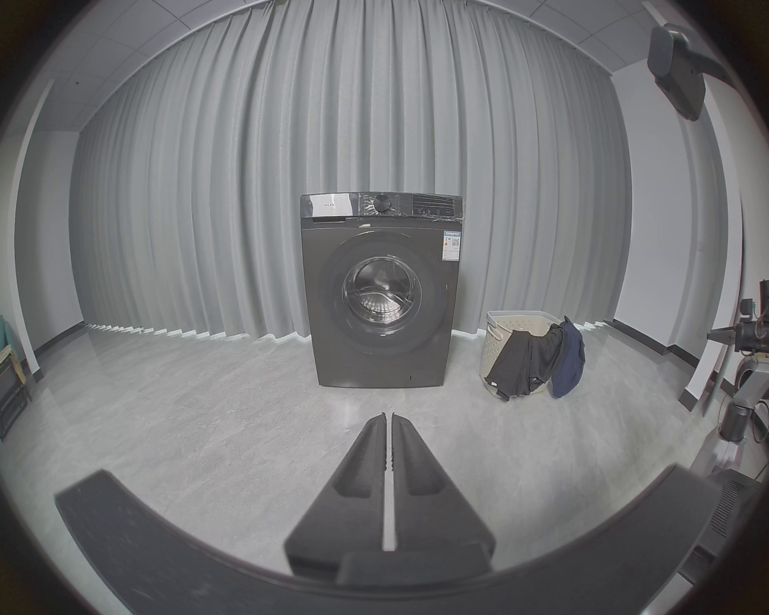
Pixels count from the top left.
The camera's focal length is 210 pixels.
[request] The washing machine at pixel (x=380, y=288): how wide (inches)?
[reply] 23.2 in.
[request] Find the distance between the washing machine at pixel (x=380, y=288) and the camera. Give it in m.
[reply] 0.802 m.
